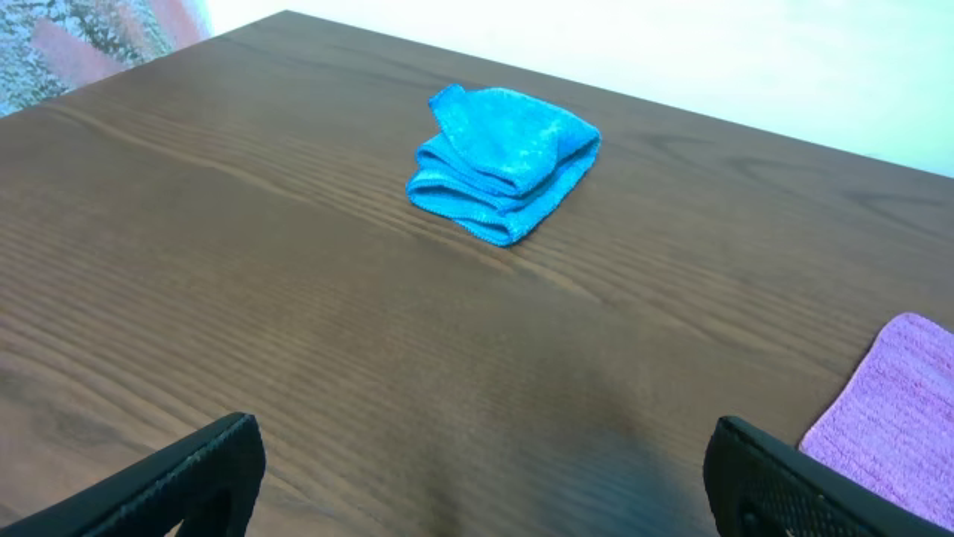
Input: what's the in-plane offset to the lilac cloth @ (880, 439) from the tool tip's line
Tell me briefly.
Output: Adjust 22.2 cm to the right and 12.9 cm down.
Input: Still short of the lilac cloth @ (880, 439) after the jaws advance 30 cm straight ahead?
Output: no
